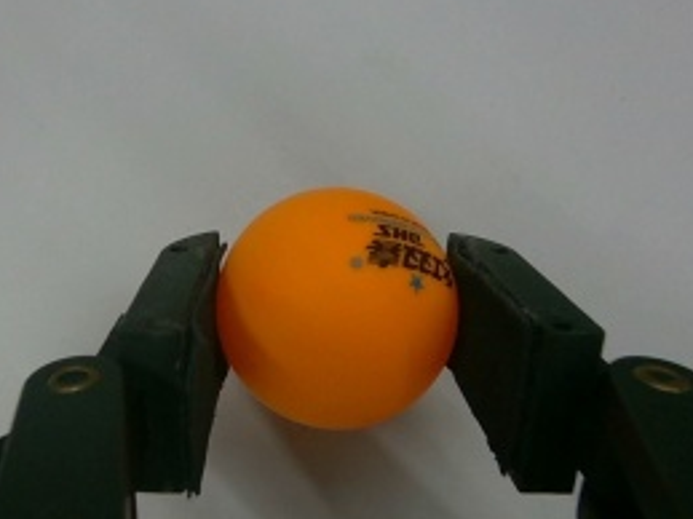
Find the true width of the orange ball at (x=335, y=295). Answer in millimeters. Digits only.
34

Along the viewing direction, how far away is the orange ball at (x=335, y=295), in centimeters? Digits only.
7.6

